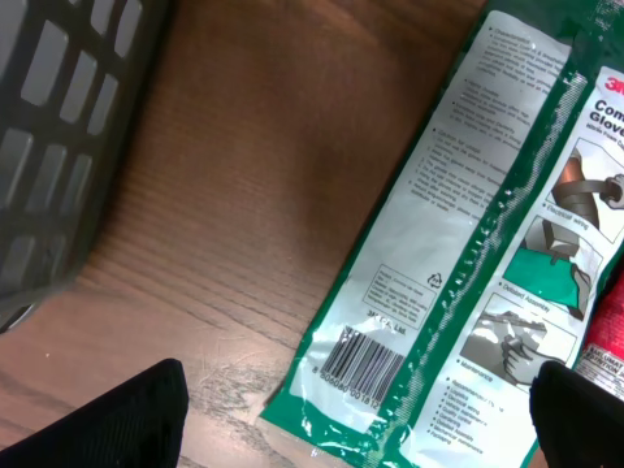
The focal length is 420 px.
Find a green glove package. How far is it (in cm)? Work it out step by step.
Pixel: (577, 91)
Opposite edges: (392, 184), (596, 296)
Size in the image = √((596 - 392)² + (296 - 184)²) = 233 px
Physical size ≈ 12.6 cm
Depth = focal length × physical size / size in the image = 420 × 12.6 / 233 = 22.7 cm
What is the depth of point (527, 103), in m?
0.230
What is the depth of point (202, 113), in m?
0.238
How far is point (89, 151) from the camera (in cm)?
18.5
